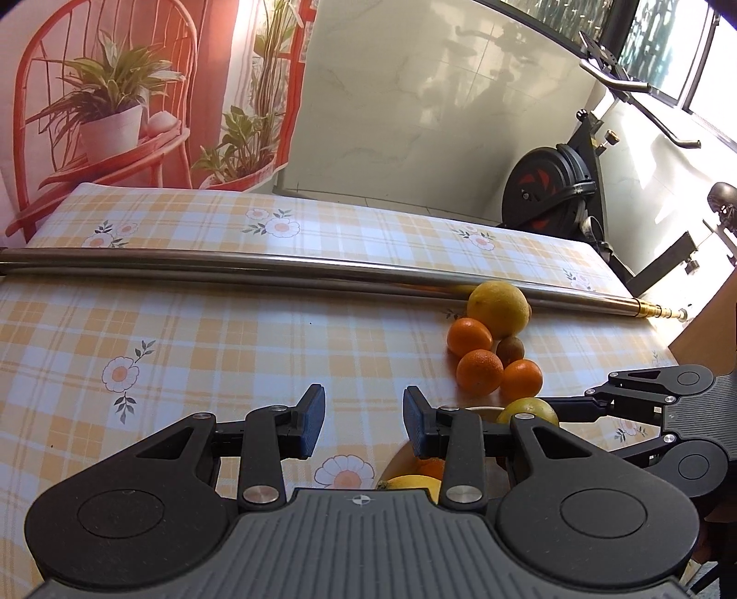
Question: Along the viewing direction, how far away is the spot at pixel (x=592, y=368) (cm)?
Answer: Around 32.6 cm

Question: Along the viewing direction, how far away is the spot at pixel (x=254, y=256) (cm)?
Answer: Around 28.0 cm

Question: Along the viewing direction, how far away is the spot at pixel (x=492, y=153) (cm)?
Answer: Around 136.1 cm

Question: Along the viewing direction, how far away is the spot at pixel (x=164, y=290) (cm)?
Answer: Around 26.5 cm

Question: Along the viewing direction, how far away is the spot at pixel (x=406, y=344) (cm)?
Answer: Around 29.1 cm

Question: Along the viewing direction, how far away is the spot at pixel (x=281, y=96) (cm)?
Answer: Around 86.9 cm

